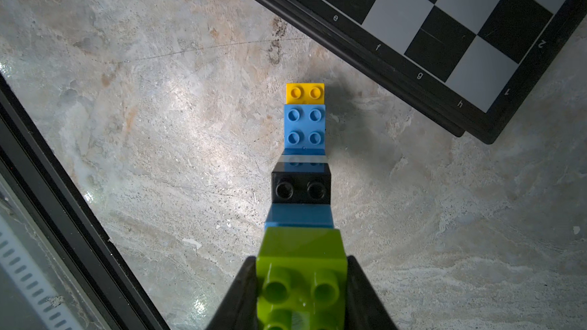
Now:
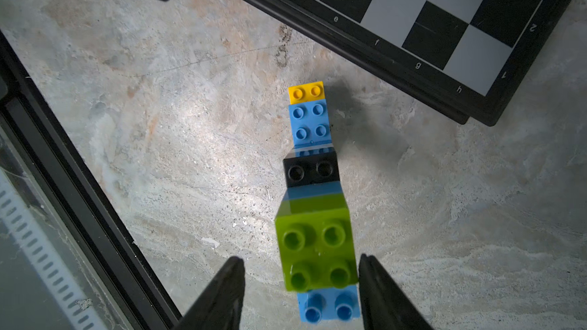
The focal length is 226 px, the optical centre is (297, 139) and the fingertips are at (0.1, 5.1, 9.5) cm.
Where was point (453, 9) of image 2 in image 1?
[461, 17]
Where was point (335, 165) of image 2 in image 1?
[328, 184]
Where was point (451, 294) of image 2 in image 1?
[432, 302]
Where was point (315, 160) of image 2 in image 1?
[307, 179]
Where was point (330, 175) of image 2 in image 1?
[321, 199]
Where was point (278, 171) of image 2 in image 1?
[266, 174]
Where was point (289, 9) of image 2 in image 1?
[285, 3]
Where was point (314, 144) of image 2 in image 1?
[306, 152]
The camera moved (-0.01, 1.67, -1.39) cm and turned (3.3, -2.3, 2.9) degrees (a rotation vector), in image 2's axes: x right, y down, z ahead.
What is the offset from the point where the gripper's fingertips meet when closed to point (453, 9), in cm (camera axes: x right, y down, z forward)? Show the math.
In image 1: (461, 17)
Lens distortion: small, but non-square pixels can throw off triangulation
Estimated depth ≈ 19.2 cm
Right of the camera ≈ 13.3 cm
Down from the camera ≈ -10.3 cm
From the fingertips = (right, down, depth) − fingertips = (13.3, -10.3, 19.2) − (0.1, 5.1, 9.5) = (13.2, -15.4, 9.7) cm
Would closing now pinch that exact spot? no
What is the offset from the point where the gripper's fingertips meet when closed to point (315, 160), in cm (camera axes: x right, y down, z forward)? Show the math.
In image 1: (307, 179)
Lens distortion: small
With the camera's turn undone = (307, 179) rotated by (-3.3, 2.3, -2.9) degrees = (319, 192)
Disparity in y = 192 − 160 = 32 px
Pixels from centre = 192 − 139 = 53 px
Depth = (focal length × move down − pixels from centre × move ahead) / disparity = (226 × 1.67 − 53 × (-1.39)) / 32 = (377.42 − (-73.67)) / 32 = 451.09 / 32 = 14.1 cm
Right of the camera = (x − centre x) × depth / focal length = (315 − 297) × 14.1 / 226 = 1.1 cm
Down from the camera = (y − centre y) × depth / focal length = (160 − 139) × 14.1 / 226 = 1.3 cm
From the fingertips = (right, down, depth) − fingertips = (1.1, 1.3, 14.1) − (0.1, 5.1, 9.5) = (1.0, -3.8, 4.6) cm
Would closing now pinch that exact spot? no
